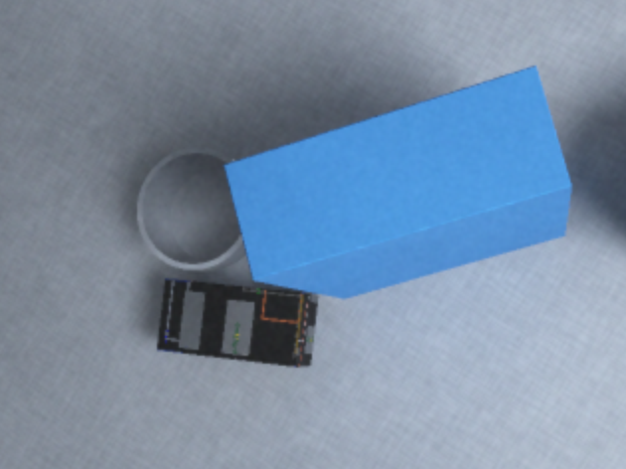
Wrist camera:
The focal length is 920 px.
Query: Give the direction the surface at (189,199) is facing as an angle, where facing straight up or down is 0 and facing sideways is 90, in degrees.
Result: 0°.
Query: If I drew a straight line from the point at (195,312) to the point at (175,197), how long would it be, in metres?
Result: 0.091 m.
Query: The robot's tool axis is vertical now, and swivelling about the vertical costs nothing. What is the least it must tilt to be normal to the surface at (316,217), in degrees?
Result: 0°.
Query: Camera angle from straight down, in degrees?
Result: 16°.
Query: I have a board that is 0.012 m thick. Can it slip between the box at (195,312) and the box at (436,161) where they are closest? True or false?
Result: True.
